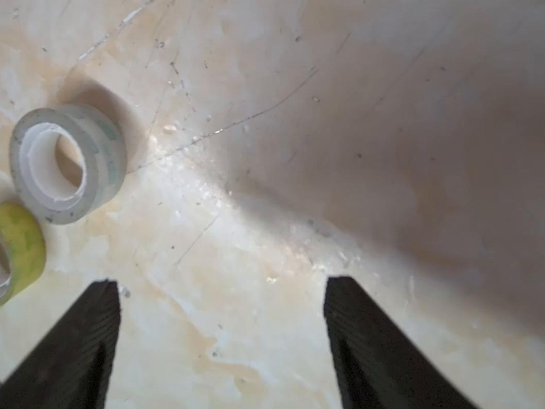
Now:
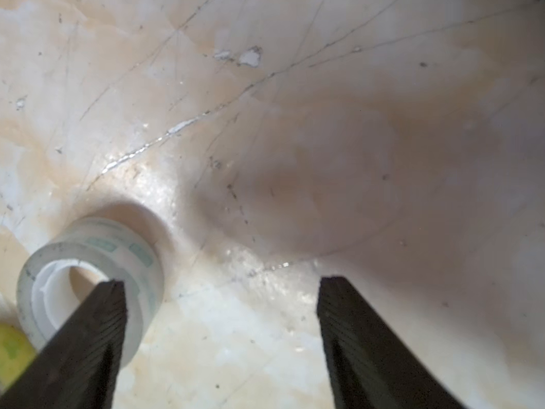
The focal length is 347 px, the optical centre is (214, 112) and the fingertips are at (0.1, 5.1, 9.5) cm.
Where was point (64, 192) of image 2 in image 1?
[49, 84]
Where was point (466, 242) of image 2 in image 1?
[372, 92]
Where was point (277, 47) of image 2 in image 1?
out of view
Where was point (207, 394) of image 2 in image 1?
[165, 255]
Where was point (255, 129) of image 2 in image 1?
[189, 10]
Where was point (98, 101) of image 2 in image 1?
[70, 3]
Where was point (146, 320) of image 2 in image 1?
[111, 190]
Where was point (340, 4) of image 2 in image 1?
out of view
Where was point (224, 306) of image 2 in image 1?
[174, 173]
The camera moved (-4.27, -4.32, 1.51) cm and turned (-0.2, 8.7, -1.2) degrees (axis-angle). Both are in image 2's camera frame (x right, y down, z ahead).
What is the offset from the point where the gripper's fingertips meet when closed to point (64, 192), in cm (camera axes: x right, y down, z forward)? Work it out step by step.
Match in image 1: (49, 84)
Lens distortion: small
Corrected for the turn = (49, 84) rotated by (0.2, -8.7, 1.2) degrees = (-21, 76)
Parallax in y = 76 - 192 = -116 px
Pixels from centre = 76 - 112 = -36 px
Depth = (focal length * move down - pixels from centre * move ahead) / parallax = (347 * (-4.32) - (-36) * 1.51) / (-116) = (-1499.04 - (-54.36)) / (-116) = -1444.68 / (-116) = 12.5 cm
Right of the camera ~ -5.4 cm
Down from the camera ~ 2.7 cm
From the fingertips = (right, down, depth) - fingertips = (-5.4, 2.7, 12.5) - (0.1, 5.1, 9.5) = (-5.5, -2.4, 3.0) cm
Between the fingers? no
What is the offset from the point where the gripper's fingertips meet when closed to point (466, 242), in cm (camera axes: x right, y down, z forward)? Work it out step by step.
Match in image 1: (372, 92)
Lens distortion: small
Corrected for the turn = (372, 92) rotated by (0.2, -8.7, 1.2) degrees = (312, 95)
Parallax in x = 312 - 466 = -154 px
Pixels from centre = 312 - 214 = 98 px
Depth = (focal length * move right - pixels from centre * move ahead) / parallax = (347 * (-4.27) - 98 * 1.51) / (-154) = (-1481.69 - 147.98) / (-154) = -1629.67 / (-154) = 10.6 cm
Right of the camera ~ 7.7 cm
Down from the camera ~ 3.7 cm
From the fingertips = (right, down, depth) - fingertips = (7.7, 3.7, 10.6) - (0.1, 5.1, 9.5) = (7.6, -1.4, 1.1) cm
Between the fingers? no
